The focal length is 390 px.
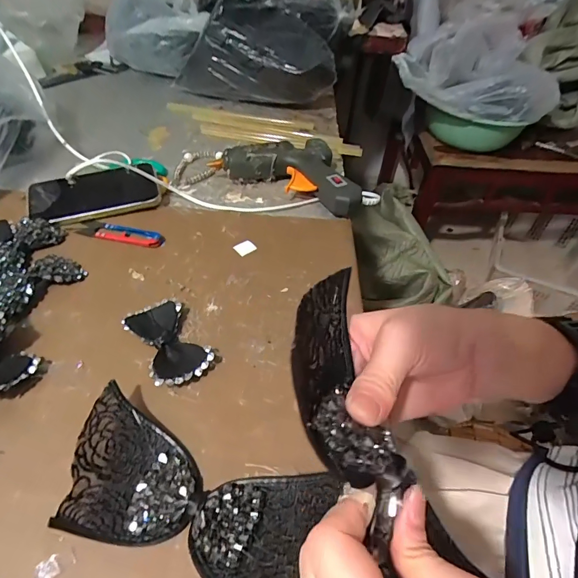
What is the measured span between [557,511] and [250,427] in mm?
258

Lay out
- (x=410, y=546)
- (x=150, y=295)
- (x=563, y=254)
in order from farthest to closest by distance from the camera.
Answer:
(x=563, y=254)
(x=150, y=295)
(x=410, y=546)

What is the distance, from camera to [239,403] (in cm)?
33.9

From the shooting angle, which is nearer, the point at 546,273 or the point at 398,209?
the point at 398,209

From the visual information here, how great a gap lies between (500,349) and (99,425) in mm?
288

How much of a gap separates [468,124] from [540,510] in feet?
3.031

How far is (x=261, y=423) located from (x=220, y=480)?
2.10 inches

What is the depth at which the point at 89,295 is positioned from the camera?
1.349 ft

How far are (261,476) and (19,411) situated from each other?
0.686ft

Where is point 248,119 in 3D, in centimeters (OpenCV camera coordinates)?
(-7.4, -30.7, 70.6)

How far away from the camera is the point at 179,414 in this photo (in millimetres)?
327

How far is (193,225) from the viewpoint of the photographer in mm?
497

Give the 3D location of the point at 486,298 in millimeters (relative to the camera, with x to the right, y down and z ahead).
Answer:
(573, 27, 1133)

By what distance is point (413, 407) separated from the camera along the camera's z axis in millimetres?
243

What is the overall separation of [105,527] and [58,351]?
171 mm

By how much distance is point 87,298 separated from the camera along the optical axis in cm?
40.8

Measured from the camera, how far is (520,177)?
1.131 m

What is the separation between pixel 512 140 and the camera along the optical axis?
3.506 ft

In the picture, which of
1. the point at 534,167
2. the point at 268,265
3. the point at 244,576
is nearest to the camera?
the point at 244,576

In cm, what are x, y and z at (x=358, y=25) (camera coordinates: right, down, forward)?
(16.2, -61.5, 91.3)

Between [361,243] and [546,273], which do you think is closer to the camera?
[361,243]

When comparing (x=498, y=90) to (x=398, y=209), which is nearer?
(x=498, y=90)

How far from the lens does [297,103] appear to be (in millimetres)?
730
